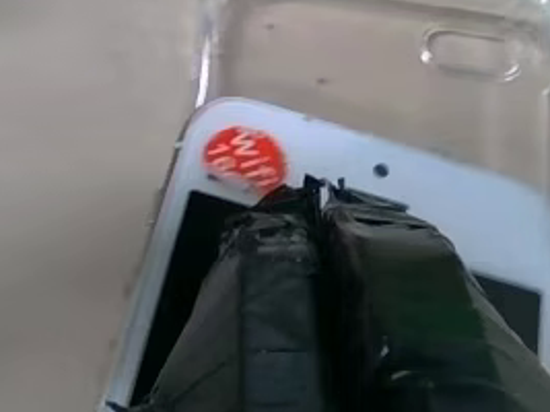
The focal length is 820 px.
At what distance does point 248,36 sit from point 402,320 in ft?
0.228

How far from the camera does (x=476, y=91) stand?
0.412 feet

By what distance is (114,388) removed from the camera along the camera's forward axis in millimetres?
101

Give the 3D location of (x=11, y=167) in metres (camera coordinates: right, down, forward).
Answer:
(-0.037, -0.005, 0.111)

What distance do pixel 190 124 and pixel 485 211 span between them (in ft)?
0.135

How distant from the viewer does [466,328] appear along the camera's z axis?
6.7 cm

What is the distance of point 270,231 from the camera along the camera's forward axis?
87 mm

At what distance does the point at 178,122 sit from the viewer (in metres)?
0.119

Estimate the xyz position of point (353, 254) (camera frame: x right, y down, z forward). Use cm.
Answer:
(0.7, 0.4, 7.5)

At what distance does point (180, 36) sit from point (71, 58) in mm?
17

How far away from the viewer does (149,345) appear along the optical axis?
100 millimetres

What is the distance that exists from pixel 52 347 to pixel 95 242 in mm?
15

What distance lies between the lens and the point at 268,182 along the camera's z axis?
0.351 feet

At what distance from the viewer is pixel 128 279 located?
0.358ft

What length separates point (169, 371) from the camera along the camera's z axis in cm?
6.8

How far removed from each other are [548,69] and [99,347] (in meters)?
0.079

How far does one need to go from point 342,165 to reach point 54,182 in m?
0.040

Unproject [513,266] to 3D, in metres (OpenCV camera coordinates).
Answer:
(0.031, 0.008, 0.108)
